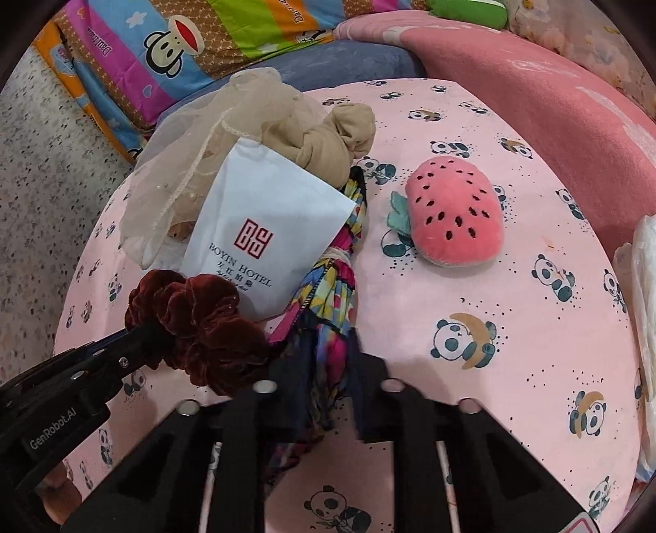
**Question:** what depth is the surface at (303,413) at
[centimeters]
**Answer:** 6.8

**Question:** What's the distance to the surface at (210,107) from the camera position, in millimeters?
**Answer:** 103

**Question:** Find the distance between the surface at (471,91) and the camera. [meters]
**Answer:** 0.341

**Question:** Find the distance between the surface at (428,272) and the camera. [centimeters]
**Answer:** 13.6

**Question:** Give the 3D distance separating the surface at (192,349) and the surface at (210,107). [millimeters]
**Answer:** 127

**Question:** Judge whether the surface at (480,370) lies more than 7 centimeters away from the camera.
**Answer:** Yes.

